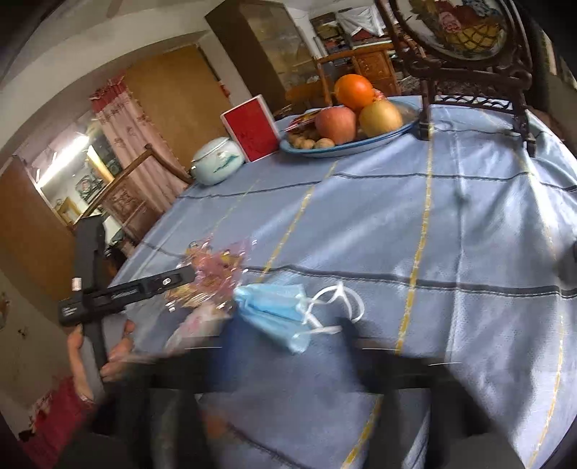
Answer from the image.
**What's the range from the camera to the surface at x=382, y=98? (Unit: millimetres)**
Roughly 331 mm

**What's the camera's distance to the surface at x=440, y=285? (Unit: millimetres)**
Roughly 147 mm

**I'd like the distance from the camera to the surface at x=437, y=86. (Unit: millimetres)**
Roughly 238 mm

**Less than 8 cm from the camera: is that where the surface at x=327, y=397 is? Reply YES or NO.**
NO

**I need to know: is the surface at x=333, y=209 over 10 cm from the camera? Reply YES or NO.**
YES

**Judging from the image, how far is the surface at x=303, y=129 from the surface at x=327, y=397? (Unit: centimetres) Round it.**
Roughly 46 cm

